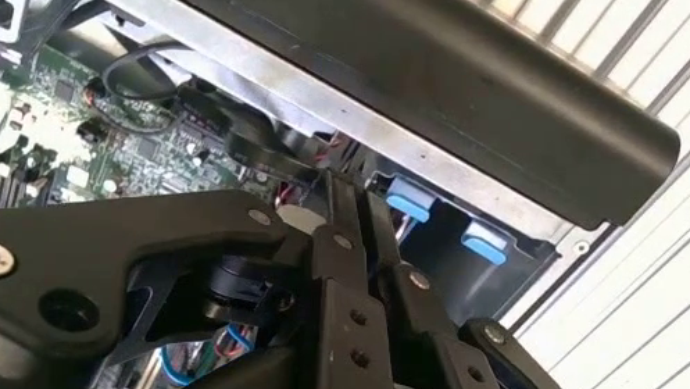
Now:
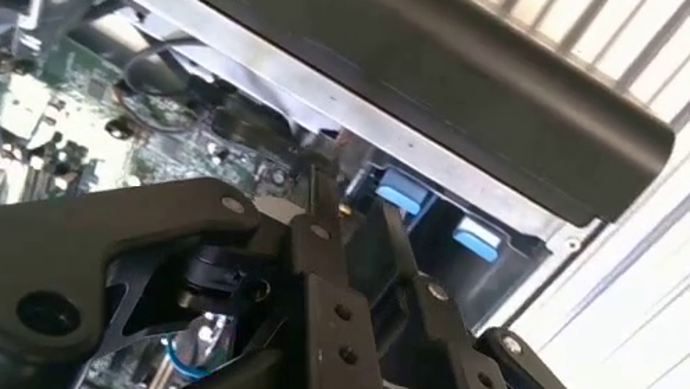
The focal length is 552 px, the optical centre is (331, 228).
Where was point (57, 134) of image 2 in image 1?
[22, 137]
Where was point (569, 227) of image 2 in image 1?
[579, 230]
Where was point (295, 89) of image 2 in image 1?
[301, 101]
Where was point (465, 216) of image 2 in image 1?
[473, 221]
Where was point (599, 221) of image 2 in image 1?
[607, 224]
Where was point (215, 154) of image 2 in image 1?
[195, 155]
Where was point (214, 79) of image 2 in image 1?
[191, 78]
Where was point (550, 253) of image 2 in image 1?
[559, 256]
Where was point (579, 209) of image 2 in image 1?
[589, 213]
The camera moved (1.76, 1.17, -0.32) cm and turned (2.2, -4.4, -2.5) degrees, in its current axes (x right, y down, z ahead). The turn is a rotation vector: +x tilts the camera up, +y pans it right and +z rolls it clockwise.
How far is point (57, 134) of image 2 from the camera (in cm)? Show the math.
In image 1: (22, 137)
Lens distortion: small
Corrected for the turn = (22, 137) rotated by (-2.2, 4.4, 2.5) degrees = (81, 150)
Disparity in x = 81 - 57 = 24 px
Pixels from centre = 81 - 331 = -250 px
Depth = (focal length * move right - pixels from centre * move ahead) / disparity = (552 * 1.76 - (-250) * (-0.32)) / 24 = (971.52 - 80) / 24 = 891.52 / 24 = 37.1 cm
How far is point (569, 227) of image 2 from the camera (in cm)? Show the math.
In image 1: (579, 230)
Lens distortion: small
Corrected for the turn = (579, 230) rotated by (-2.2, 4.4, 2.5) degrees = (631, 264)
Disparity in x = 631 - 569 = 62 px
Pixels from centre = 631 - 331 = 300 px
Depth = (focal length * move right - pixels from centre * move ahead) / disparity = (552 * 1.76 - 300 * (-0.32)) / 62 = (971.52 - (-96)) / 62 = 1067.52 / 62 = 17.2 cm
